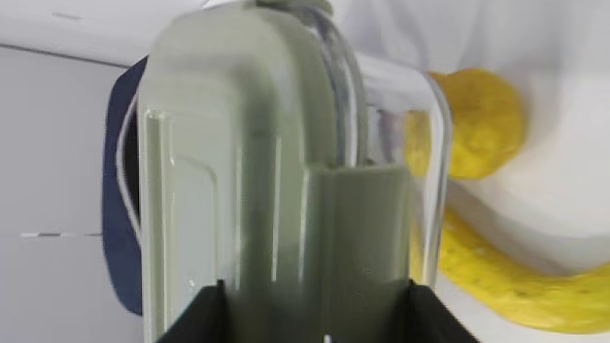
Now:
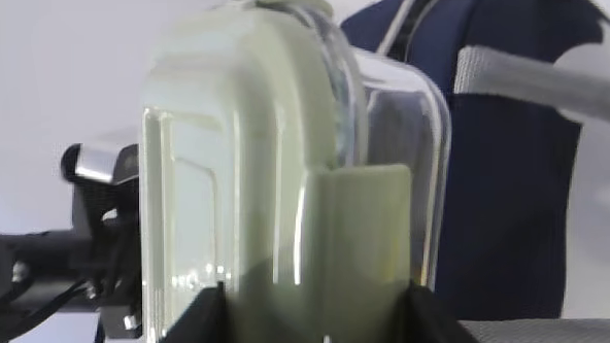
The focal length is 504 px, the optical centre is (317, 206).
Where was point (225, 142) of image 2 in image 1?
moved
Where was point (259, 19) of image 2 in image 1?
moved
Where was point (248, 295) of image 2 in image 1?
moved
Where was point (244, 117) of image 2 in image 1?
moved
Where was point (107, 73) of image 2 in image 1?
out of view
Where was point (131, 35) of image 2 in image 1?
out of view
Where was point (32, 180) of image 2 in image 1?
out of view
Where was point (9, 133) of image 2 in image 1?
out of view
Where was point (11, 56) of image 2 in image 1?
out of view
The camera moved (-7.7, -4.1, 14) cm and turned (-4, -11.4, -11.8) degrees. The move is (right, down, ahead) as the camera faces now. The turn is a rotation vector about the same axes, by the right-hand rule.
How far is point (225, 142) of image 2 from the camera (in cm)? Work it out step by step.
Same point in image 1: it moved, so can't triangulate
Estimated depth ≈ 10.2 cm
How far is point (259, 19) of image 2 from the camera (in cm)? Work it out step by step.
Same point in image 1: it moved, so can't triangulate
Estimated depth ≈ 10.1 cm
